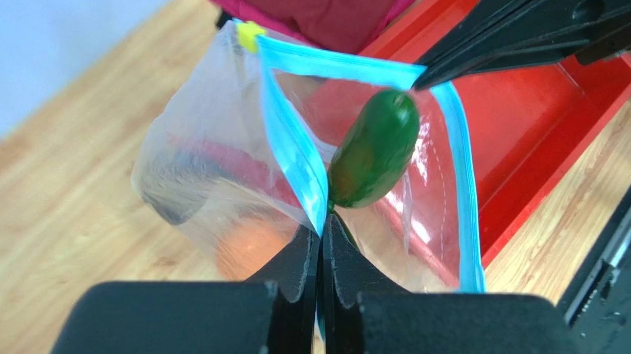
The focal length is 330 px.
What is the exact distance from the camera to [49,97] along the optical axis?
41.3 cm

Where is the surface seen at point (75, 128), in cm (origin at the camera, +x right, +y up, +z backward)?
(-29.5, 6.0, -41.4)

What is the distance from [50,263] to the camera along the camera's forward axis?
1.278 ft

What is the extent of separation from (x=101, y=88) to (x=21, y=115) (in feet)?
0.30

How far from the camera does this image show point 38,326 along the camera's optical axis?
1.244 ft

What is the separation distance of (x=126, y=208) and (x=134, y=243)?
44 mm

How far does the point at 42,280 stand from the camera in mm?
386

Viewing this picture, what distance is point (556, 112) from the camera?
530mm

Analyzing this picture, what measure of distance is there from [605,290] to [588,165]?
19.8 cm

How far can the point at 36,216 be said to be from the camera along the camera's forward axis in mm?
394

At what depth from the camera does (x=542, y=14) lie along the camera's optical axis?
12.7cm

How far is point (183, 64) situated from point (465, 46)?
15.44 inches

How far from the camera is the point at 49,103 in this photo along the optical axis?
1.358 ft

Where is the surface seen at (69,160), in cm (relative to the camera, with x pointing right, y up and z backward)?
(-29.8, 2.0, -40.8)

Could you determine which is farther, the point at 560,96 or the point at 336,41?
the point at 560,96

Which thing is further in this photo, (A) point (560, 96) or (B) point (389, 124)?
(A) point (560, 96)

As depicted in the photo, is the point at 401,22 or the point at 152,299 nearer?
the point at 152,299
